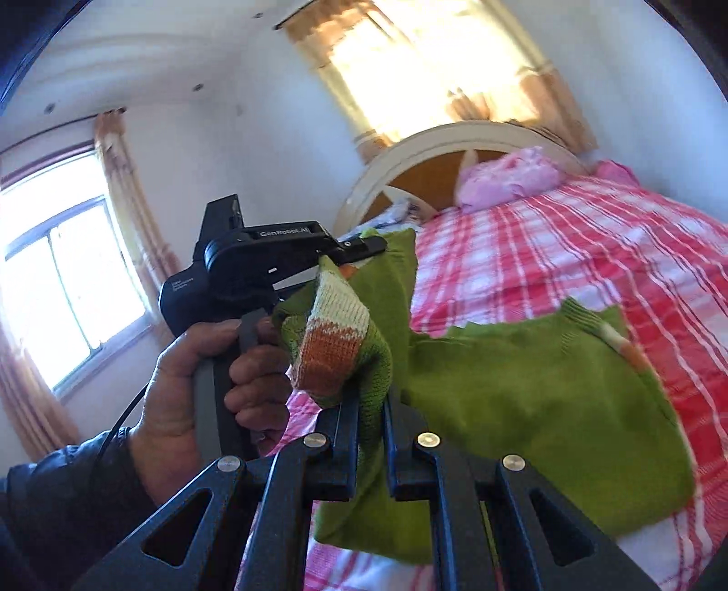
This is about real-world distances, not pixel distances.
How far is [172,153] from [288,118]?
38.95 inches

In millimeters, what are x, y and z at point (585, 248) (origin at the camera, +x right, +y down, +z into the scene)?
(403, -117, 386)

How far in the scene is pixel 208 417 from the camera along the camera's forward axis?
5.22 inches

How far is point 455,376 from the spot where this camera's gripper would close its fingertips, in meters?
0.182

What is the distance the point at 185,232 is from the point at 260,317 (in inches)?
77.88

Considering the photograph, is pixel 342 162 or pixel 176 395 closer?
pixel 176 395

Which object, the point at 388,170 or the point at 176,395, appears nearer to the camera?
the point at 176,395

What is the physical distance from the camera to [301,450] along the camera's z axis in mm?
74

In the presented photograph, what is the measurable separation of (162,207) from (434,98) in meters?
1.960

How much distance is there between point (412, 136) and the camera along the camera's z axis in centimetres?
147.8

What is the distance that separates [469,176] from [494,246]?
97.6 centimetres

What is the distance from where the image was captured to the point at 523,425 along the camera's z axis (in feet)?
0.555

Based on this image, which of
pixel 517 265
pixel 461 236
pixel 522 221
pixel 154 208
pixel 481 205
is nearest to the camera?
pixel 517 265

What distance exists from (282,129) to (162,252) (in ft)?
4.327

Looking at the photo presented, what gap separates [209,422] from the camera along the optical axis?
0.131m

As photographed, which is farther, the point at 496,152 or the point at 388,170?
the point at 388,170

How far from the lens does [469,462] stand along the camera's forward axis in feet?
0.225

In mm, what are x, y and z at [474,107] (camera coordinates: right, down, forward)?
(656, -1247, 1260)

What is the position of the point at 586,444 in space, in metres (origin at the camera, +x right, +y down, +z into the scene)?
(0.145, 0.087, 0.125)

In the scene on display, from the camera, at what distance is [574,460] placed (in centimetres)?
12.3

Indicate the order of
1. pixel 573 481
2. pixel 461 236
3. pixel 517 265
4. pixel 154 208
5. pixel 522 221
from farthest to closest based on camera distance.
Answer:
pixel 154 208 → pixel 461 236 → pixel 522 221 → pixel 517 265 → pixel 573 481

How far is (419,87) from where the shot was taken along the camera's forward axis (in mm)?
1320

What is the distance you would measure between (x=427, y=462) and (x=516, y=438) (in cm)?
13.8

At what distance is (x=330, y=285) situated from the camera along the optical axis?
11.6cm

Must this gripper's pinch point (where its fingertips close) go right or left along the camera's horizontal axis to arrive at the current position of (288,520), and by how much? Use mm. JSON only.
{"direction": "left", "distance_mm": 18}

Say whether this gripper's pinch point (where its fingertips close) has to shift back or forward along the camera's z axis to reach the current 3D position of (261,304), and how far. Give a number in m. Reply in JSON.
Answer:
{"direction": "forward", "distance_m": 0.045}

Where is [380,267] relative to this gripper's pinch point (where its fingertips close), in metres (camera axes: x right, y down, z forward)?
(0.008, -0.066, 0.054)
